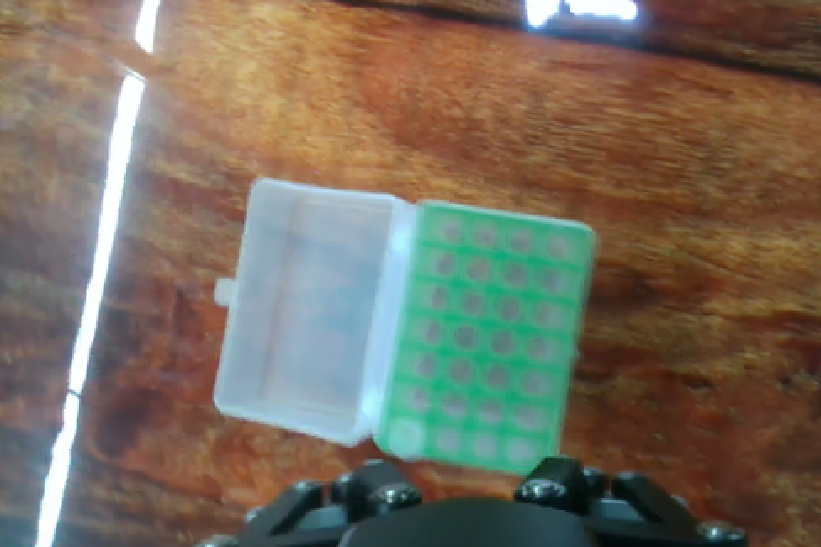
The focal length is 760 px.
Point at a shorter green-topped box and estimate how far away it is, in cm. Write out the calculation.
Location: (406, 307)
Endpoints: (380, 444), (415, 206)
Size in the image = √((415 - 380)² + (444 - 206)²) = 241 px
True size ≈ 11.5 cm
Depth = focal length · true size / size in the image = 760 · 11.5 / 241 = 36.3 cm
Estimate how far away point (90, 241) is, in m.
0.492
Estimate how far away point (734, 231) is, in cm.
50.0
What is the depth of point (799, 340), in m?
0.500
